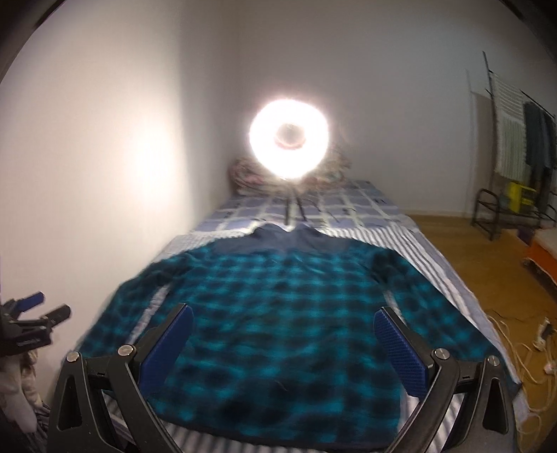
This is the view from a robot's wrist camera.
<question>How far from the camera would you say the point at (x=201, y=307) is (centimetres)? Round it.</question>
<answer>That's 46 cm.</answer>
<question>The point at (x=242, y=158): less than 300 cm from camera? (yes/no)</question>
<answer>Yes</answer>
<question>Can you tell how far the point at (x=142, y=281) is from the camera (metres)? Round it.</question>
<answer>I'd estimate 0.51 m.</answer>
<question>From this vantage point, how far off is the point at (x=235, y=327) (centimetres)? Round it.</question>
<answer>Maybe 41 cm.</answer>
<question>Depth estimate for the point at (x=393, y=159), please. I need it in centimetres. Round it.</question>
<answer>Maybe 167 cm.</answer>
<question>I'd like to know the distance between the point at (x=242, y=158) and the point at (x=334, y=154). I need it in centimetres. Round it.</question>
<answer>Looks like 58 cm.</answer>
